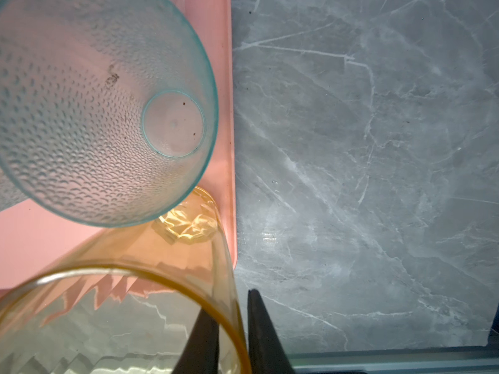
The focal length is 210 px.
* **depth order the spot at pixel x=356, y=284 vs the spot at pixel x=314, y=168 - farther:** The spot at pixel x=356, y=284.
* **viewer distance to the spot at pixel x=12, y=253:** 18.3 cm.
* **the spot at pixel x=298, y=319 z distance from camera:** 24.2 cm.
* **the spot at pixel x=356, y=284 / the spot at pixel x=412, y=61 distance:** 21.2 cm.
